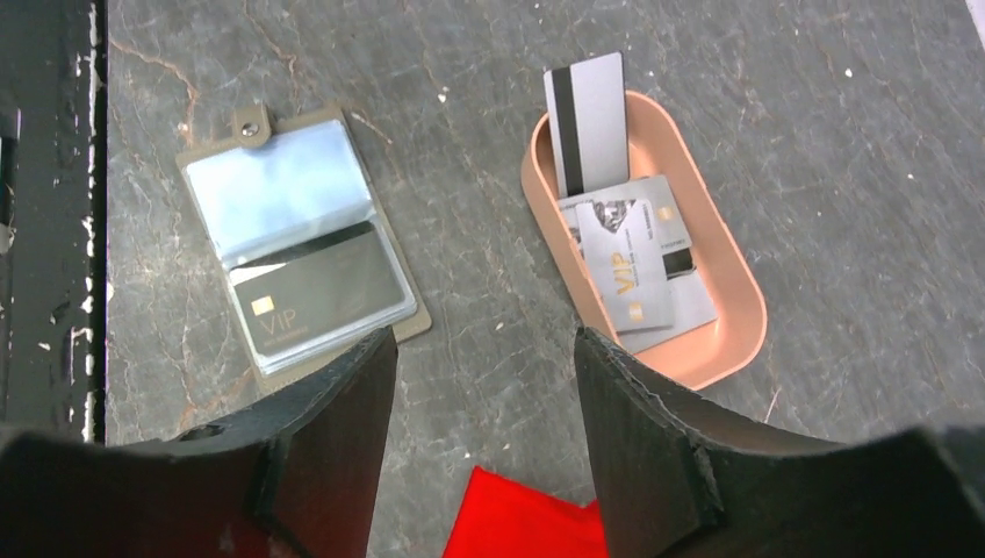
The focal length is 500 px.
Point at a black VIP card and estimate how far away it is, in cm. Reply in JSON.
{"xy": [313, 287], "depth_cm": 29.2}
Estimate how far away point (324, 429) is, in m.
0.085
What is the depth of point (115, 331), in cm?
28.1
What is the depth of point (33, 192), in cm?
29.0
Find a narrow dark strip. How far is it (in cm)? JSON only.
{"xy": [562, 74], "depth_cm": 29.7}
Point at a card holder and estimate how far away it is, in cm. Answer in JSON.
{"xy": [309, 256], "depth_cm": 29.6}
